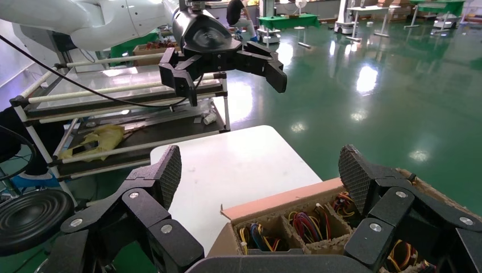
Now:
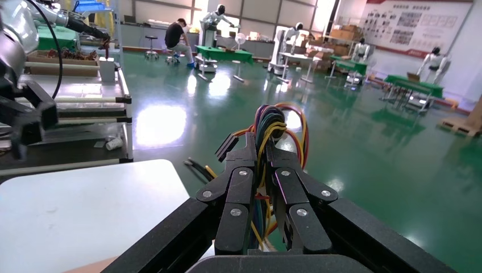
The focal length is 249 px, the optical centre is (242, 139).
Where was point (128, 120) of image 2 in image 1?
[224, 94]
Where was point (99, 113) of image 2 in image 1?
[201, 90]
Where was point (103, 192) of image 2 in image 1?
[226, 155]
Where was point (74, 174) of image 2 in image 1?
[199, 142]
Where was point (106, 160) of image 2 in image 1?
[209, 132]
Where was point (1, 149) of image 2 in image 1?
[129, 130]
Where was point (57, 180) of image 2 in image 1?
[187, 147]
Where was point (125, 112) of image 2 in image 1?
[222, 86]
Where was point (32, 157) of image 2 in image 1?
[152, 134]
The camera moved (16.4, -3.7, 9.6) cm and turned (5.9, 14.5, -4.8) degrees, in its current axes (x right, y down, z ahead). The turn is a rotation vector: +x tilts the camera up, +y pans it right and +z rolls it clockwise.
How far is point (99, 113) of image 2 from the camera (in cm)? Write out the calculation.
In image 1: (201, 90)
Lens distortion: small
Corrected for the turn = (201, 90) rotated by (-5.9, -14.5, 4.8) degrees = (137, 107)
Disparity in x = 137 - 99 = 38 px
Pixels from centre = 137 - 242 = -105 px
Depth = (focal length * move right - pixels from centre * move ahead) / disparity = (249 * 16.4 - (-105) * 9.6) / 38 = (4083.6 - (-1008)) / 38 = 5091.6 / 38 = 134.0 cm
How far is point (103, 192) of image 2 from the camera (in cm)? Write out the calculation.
In image 1: (226, 155)
Lens distortion: small
Corrected for the turn = (226, 155) rotated by (-5.9, -14.5, 4.8) degrees = (157, 178)
Disparity in x = 157 - 103 = 54 px
Pixels from centre = 157 - 242 = -85 px
Depth = (focal length * move right - pixels from centre * move ahead) / disparity = (249 * 16.4 - (-85) * 9.6) / 54 = (4083.6 - (-816)) / 54 = 4899.6 / 54 = 90.7 cm
